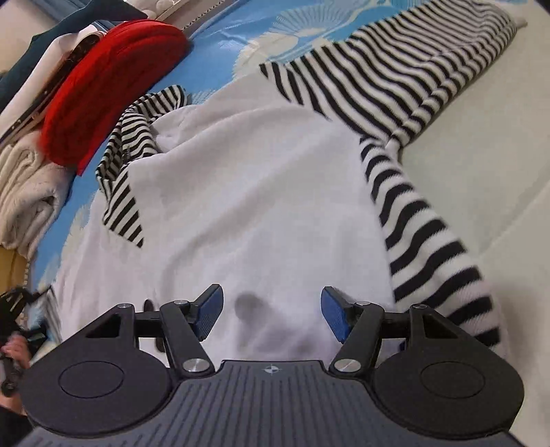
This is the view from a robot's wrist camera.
The nearer to the camera, of the blue patterned sheet near (220, 55) and the spot at pixel (145, 172), is the spot at pixel (145, 172).
The nearer to the camera, of the spot at pixel (197, 200) and the spot at pixel (97, 112), is the spot at pixel (197, 200).
The nearer to the camera, of the spot at pixel (152, 23) and the spot at pixel (422, 132), is the spot at pixel (422, 132).
The nearer to the camera, of the spot at pixel (102, 52) and the spot at pixel (115, 298), is the spot at pixel (115, 298).
The distance of the spot at pixel (102, 52) from the spot at pixel (115, 298) is about 709 mm.
